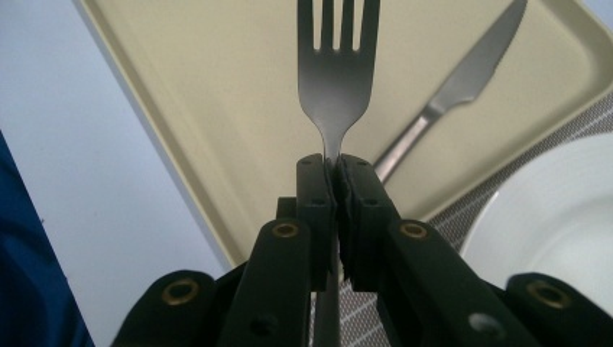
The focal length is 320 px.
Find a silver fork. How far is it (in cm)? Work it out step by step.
Pixel: (334, 70)
Edges: (298, 82), (372, 82)
Span in the image = 372 - 298 = 74 px
Actual span ≈ 2.3 cm
Depth = focal length · actual span / span in the image = 320 · 2.3 / 74 = 9.9 cm
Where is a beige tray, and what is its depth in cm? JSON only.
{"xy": [203, 54], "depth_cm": 20.1}
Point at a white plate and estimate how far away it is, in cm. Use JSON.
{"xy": [541, 232], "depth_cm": 15.3}
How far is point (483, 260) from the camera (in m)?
0.144
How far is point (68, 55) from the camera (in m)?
0.201
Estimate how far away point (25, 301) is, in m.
0.170
